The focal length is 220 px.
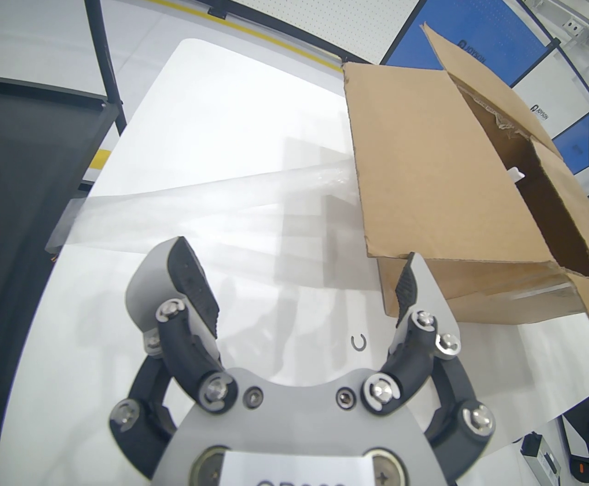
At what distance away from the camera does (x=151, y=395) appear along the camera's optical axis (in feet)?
0.222

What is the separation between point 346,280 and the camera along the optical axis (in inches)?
10.04

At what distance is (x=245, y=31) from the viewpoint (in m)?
1.611

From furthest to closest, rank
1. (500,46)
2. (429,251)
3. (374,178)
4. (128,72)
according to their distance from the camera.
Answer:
1. (500,46)
2. (128,72)
3. (374,178)
4. (429,251)

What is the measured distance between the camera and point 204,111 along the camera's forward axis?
28.8 centimetres

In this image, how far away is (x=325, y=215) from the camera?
286mm

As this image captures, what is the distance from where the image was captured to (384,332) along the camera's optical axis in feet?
0.801

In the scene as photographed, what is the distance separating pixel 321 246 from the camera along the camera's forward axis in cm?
26.3

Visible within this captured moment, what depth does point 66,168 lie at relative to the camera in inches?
14.91

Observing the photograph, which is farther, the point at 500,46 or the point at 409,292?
the point at 500,46

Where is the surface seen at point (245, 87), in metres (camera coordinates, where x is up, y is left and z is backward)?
(0.247, 0.087, -0.339)

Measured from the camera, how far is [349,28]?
5.758 feet

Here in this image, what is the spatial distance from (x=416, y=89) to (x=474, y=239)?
161 mm

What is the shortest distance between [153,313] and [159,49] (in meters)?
1.779

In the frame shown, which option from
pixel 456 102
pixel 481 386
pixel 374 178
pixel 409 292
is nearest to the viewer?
pixel 409 292

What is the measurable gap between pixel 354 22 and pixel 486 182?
240.4 centimetres

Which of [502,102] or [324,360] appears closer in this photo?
[324,360]

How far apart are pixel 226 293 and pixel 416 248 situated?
0.160m

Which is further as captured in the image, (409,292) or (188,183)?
(188,183)

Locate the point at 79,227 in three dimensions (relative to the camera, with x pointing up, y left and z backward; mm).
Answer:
(13, 188, -177)

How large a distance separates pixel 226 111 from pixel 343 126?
0.671ft

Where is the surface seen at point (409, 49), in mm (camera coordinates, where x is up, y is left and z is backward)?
(1779, -1006, -1899)

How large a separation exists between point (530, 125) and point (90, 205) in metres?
0.573
